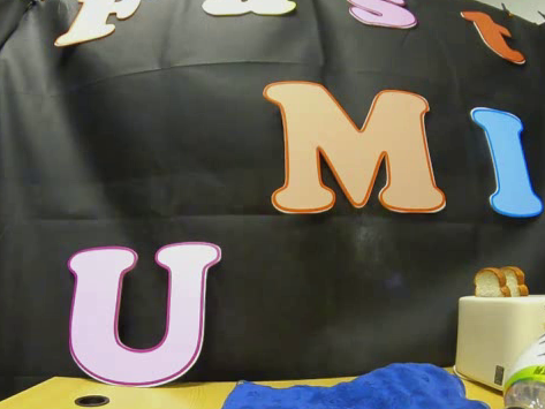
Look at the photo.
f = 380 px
Relative to the camera, the spot at pixel <157, 310> sits at a depth of 78.3 cm.
The distance of the spot at pixel <157, 310> from the spot at pixel <483, 266> is about 81.6 cm.
The nearer to the camera, of the spot at pixel <307, 273> and the spot at pixel <458, 393>, is the spot at pixel <458, 393>.
Taking depth into account, the spot at pixel <342, 103> and the spot at pixel <307, 273> are 48.6 cm apart.
The scene depth at the spot at pixel <483, 266> is 82.2 cm.
